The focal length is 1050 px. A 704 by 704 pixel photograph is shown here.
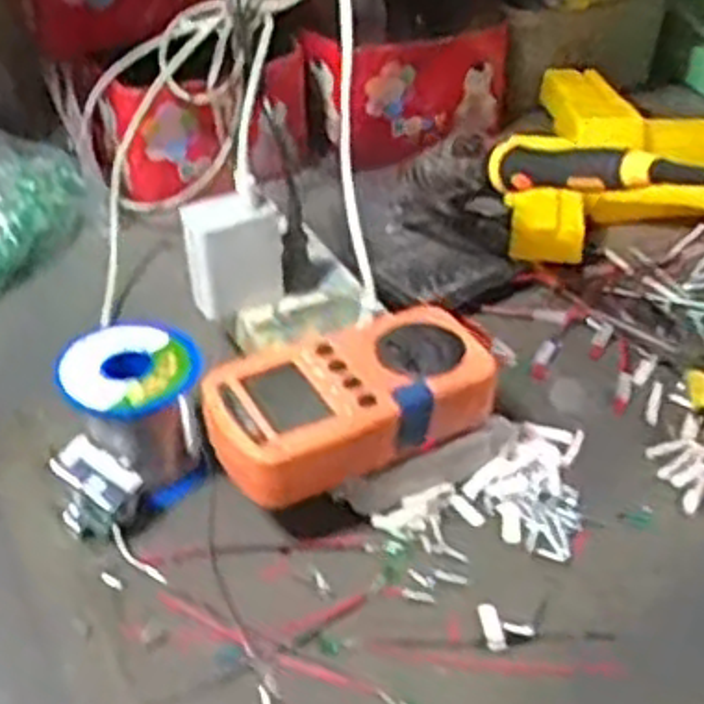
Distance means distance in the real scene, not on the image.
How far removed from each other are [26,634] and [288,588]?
0.114m

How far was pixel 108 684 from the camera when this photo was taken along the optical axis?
420mm

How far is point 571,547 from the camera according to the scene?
47.6cm

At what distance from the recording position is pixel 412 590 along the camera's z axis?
456 millimetres

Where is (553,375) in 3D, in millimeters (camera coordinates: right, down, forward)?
(110, 13, 575)

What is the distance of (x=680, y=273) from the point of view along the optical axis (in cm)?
64.9

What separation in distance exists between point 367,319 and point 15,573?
0.664ft

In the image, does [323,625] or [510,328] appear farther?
[510,328]

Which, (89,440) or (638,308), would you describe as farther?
(638,308)

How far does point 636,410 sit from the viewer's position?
552mm

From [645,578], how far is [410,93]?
0.407 meters

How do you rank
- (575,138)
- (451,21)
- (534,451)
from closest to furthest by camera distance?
(534,451), (575,138), (451,21)

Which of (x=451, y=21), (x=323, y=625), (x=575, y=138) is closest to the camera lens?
(x=323, y=625)

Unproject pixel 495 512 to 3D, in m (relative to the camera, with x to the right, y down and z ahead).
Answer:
(0.068, 0.075, 0.490)

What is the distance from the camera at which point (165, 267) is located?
0.688 meters

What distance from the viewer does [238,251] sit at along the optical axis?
550 mm

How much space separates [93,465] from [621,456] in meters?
0.258

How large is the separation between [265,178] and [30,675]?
390 mm

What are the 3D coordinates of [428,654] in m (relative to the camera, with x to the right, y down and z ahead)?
(0.032, 0.126, 0.430)

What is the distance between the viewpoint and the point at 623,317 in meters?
0.606

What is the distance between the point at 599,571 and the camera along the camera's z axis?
467 mm

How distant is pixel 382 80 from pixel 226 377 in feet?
1.082
